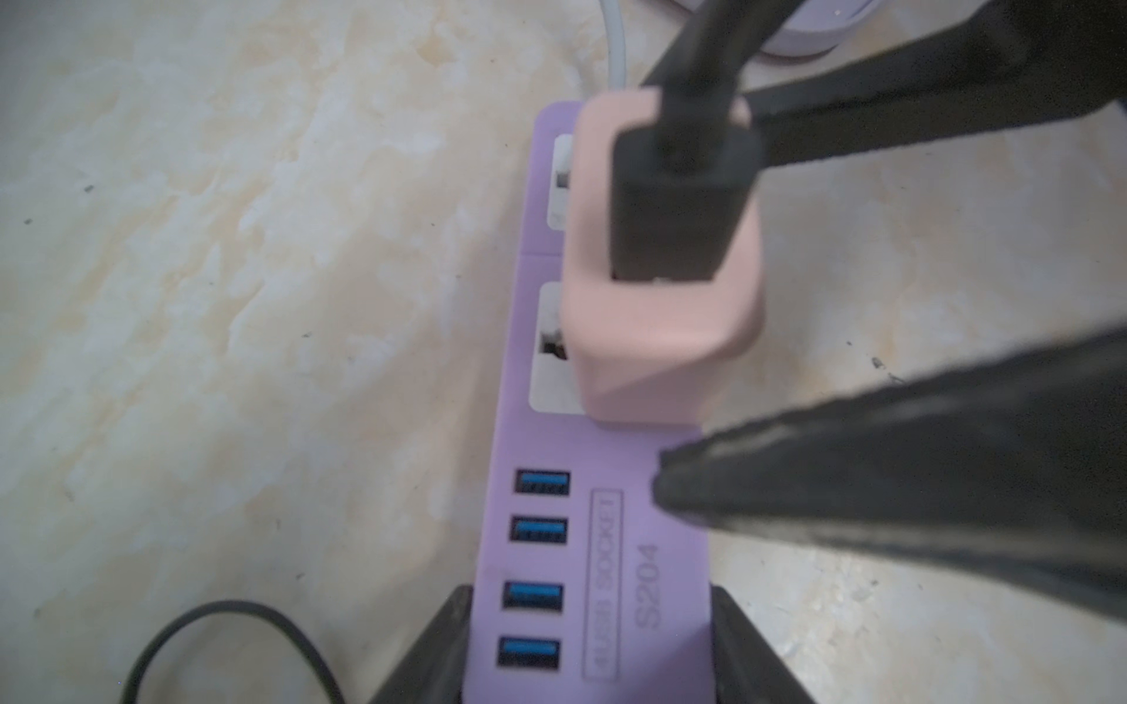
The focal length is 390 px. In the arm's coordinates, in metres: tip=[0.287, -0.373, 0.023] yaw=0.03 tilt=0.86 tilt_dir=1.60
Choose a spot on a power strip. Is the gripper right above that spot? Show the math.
Power strip: at (609, 549)
Where the gripper would land: (569, 582)
Error right in the picture ≈ 0.008 m
Error up in the picture ≈ 0.008 m
Picture right, in the arm's axes = (cos(yaw), sin(yaw)) = (cos(0.03), sin(0.03)) = (1.000, 0.030)
Picture up, in the arm's axes = (-sin(yaw), cos(yaw)) = (-0.030, 1.000)
Move = error right · picture right + error up · picture up = 0.008 · (1.000, 0.030) + 0.008 · (-0.030, 1.000) = (0.008, 0.008) m
Target = tip + move = (0.287, -0.373) + (0.008, 0.008) = (0.295, -0.365) m
Length of the move = √(0.008² + 0.008²) = 0.011 m
Lined up (within 0.02 m)? 0.011 < 0.02, so yes
